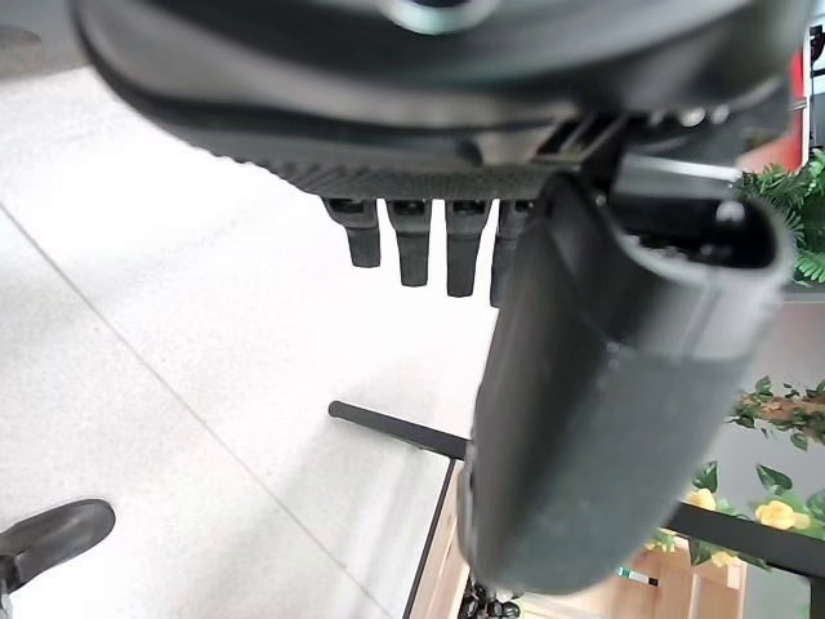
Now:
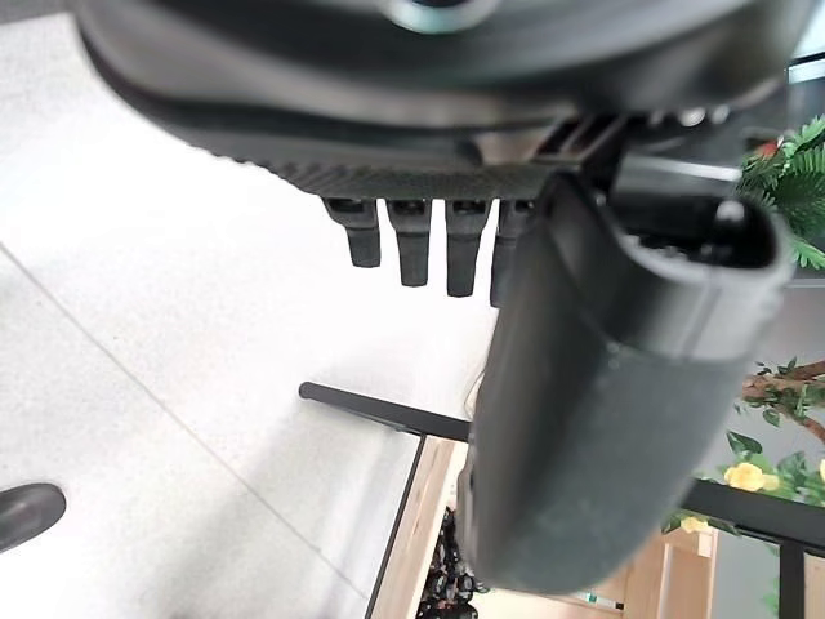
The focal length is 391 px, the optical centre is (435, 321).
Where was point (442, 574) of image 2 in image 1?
[473, 599]
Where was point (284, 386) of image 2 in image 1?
[314, 404]
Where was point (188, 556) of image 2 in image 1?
[224, 570]
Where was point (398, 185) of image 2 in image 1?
on the gripper
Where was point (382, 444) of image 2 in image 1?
[405, 462]
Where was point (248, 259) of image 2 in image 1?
[284, 284]
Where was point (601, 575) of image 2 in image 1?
on the gripper
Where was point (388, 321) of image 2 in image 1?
[413, 341]
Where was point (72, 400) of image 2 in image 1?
[124, 420]
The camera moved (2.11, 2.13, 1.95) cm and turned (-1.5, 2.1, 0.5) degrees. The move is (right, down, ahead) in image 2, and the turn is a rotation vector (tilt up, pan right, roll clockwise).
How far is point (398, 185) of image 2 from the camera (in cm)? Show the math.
In image 1: it moves with the camera, so can't triangulate
Depth ≈ 7.8 cm
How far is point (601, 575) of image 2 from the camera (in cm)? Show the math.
In image 1: it moves with the camera, so can't triangulate
Depth ≈ 6.9 cm
